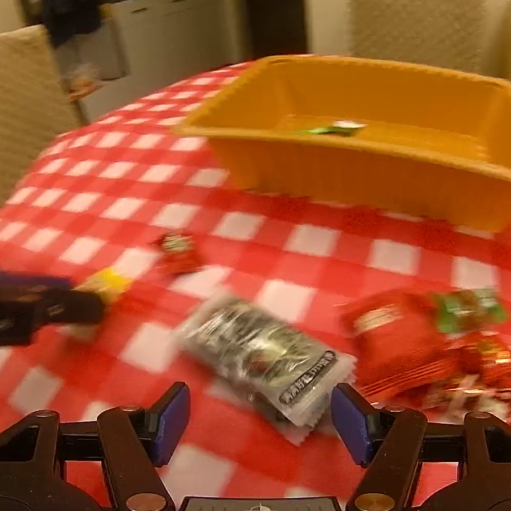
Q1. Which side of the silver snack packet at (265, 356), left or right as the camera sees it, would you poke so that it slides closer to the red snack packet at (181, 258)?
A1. Right.

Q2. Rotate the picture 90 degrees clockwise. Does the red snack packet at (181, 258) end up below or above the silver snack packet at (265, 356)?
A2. Above.

